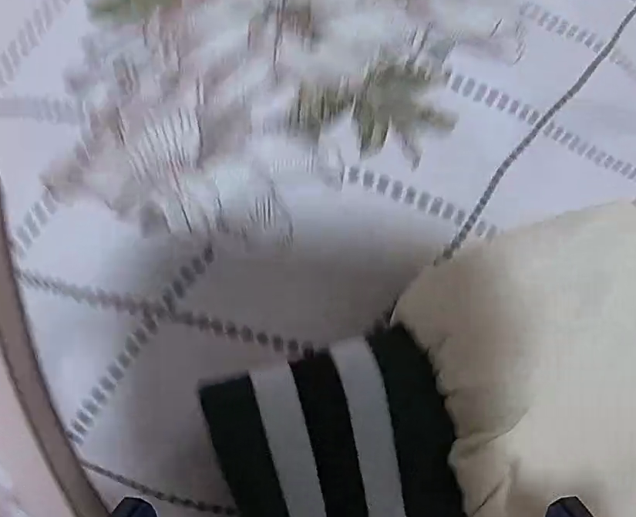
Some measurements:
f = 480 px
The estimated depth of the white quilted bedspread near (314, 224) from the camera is 133 millimetres.
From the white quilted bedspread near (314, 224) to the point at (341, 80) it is 46 millimetres.
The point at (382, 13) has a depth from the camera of 142 millimetres.
